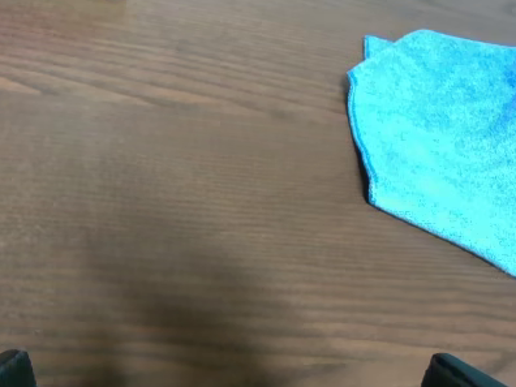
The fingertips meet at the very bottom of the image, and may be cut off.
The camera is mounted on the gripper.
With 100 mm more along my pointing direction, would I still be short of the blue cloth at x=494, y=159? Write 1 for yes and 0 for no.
1
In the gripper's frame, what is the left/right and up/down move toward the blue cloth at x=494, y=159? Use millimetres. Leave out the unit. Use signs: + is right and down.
(221, 31)
